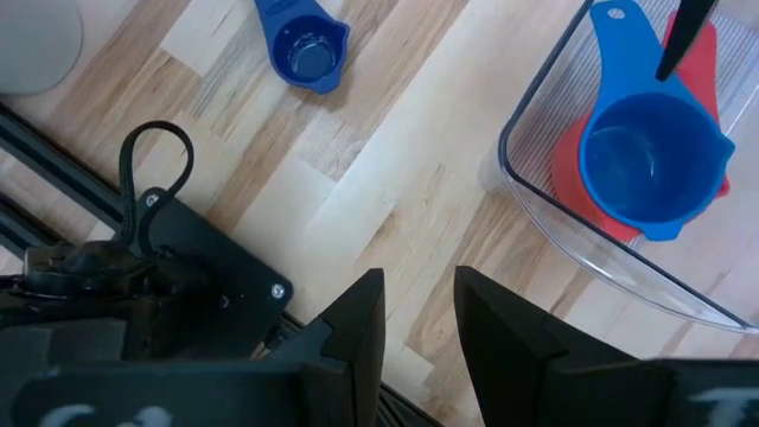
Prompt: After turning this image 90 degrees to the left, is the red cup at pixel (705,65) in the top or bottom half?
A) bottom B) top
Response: B

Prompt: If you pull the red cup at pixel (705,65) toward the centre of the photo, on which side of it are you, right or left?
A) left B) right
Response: A

